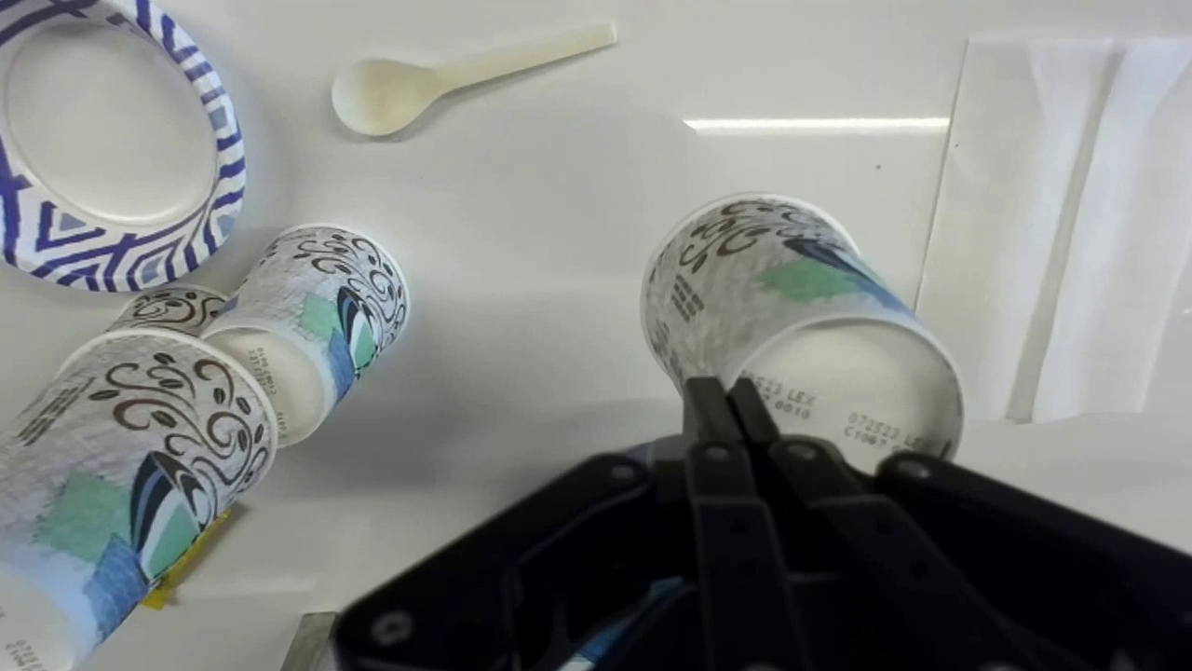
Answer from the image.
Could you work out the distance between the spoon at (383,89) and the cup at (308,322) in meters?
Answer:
About 0.129 m
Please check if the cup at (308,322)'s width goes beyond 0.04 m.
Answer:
Yes
